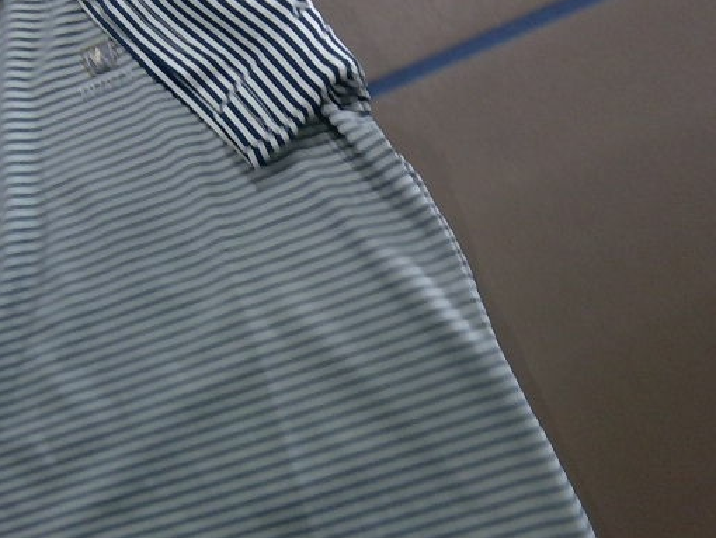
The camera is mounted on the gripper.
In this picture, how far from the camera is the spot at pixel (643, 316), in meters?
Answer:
Around 0.286 m.
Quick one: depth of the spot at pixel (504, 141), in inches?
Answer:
It's about 12.2 in away.
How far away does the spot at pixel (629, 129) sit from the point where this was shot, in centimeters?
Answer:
It's 30.3 cm away.
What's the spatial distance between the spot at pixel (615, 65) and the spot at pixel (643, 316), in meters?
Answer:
About 0.119 m, straight-line.
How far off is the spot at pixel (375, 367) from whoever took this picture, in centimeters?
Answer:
29.2 cm.
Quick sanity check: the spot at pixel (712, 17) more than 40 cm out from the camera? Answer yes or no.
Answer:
No.
